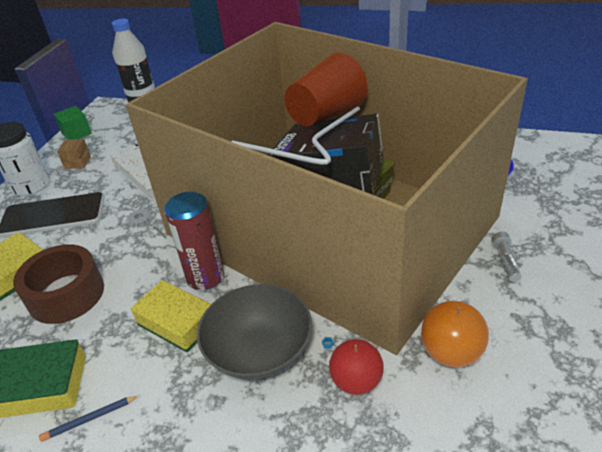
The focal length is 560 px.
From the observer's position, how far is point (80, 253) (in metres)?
0.763

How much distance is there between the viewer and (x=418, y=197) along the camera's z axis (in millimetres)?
526

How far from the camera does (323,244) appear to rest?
0.618 meters

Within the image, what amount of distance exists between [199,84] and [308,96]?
16.0 centimetres

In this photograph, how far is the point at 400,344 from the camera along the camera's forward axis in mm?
650

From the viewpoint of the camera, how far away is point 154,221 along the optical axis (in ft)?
2.887

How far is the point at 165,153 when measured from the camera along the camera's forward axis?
0.718 meters

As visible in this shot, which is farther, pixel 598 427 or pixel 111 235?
pixel 111 235

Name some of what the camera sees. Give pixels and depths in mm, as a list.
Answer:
- bottle [131,61]: 1072 mm
- cup [327,90]: 757 mm
- can [195,240]: 695 mm
- jar [17,158]: 910 mm

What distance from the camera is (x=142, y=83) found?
110.5cm

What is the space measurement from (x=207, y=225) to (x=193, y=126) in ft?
0.620

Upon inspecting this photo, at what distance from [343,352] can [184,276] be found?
0.877 feet

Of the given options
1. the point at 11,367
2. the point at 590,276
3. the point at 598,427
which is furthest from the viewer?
the point at 590,276

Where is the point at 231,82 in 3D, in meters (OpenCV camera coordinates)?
(-0.104, -0.216, 0.845)

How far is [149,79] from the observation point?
1.115m

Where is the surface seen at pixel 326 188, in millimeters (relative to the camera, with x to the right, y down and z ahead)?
(25, -38, 561)

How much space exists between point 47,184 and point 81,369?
1.436 ft

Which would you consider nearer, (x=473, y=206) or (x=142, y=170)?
(x=473, y=206)
